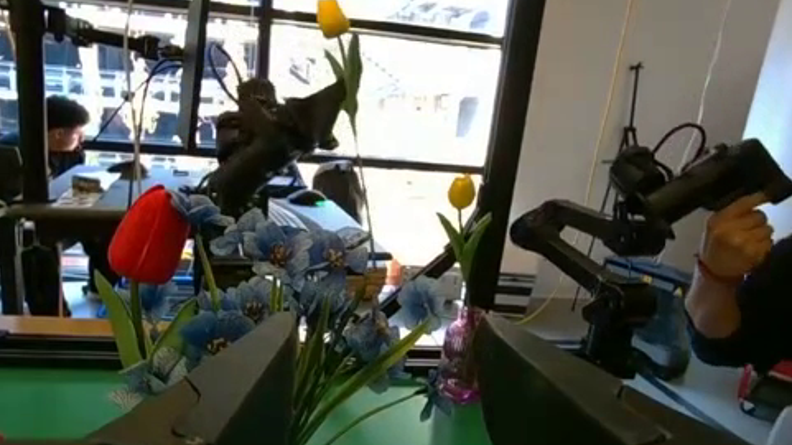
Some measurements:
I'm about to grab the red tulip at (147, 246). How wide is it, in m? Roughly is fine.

0.03 meters

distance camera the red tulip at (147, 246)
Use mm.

245 millimeters

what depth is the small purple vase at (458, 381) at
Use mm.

763 millimeters

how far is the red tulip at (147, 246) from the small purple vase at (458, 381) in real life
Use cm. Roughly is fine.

61 centimeters

